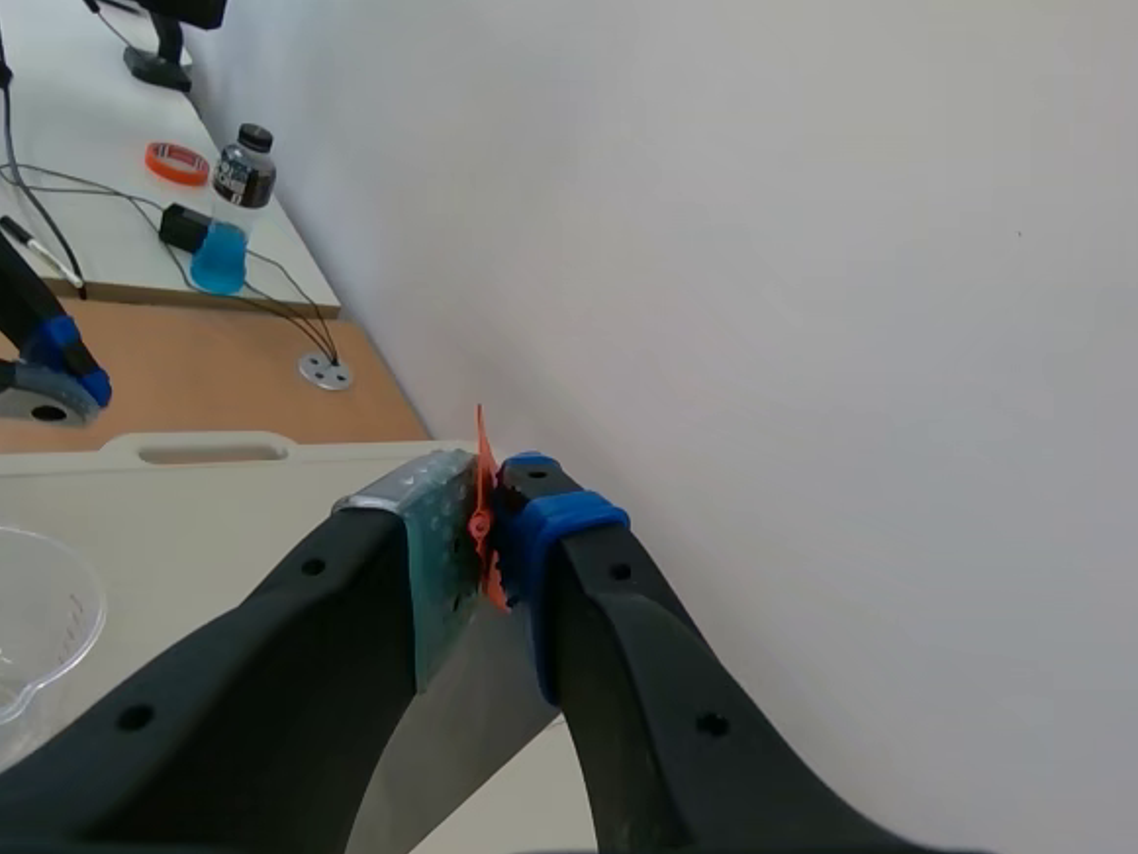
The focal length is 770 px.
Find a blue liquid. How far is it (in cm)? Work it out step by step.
Pixel: (220, 263)
Edges: (216, 293), (221, 222)
Size in the image = sqrt((221 - 216)^2 + (293 - 222)^2) = 71 px
Real size: about 9.2 cm
Depth = focal length * real size / size in the image = 770 * 9.2 / 71 = 99.8 cm
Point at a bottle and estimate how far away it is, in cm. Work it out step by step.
Pixel: (245, 173)
Edges: (215, 293), (256, 125)
Size in the image = sqrt((256 - 215)^2 + (293 - 125)^2) = 173 px
Real size: about 22.7 cm
Depth = focal length * real size / size in the image = 770 * 22.7 / 173 = 101.0 cm
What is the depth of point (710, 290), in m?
0.720
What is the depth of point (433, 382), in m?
1.036
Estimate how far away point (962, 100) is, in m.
0.556
